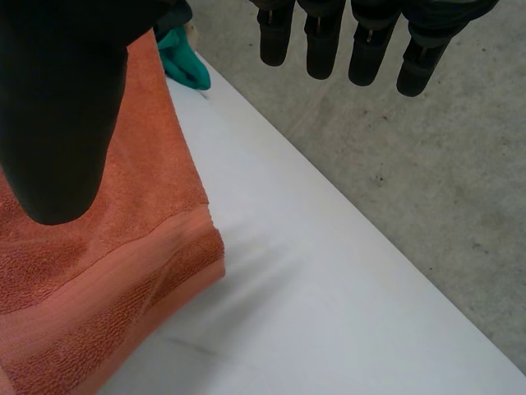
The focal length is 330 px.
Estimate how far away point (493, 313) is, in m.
0.576
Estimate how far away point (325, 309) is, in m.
0.363
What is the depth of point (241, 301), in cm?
30.1
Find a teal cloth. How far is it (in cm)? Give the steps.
Location: (183, 66)
Edges: (166, 34), (196, 88)
Apparent span = √((196 - 166)² + (88 - 34)²) = 62 px
True span ≈ 10.4 cm
Depth = focal length × true span / apparent span = 330 × 10.4 / 62 = 55.4 cm
